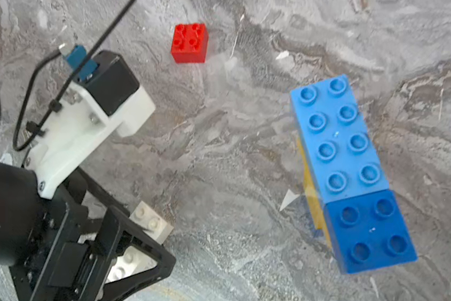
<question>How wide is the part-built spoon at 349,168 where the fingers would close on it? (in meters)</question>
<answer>0.034 meters</answer>
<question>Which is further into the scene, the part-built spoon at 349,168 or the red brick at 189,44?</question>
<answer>the red brick</answer>
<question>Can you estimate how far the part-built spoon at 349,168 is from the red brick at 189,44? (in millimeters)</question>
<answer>222 millimeters</answer>
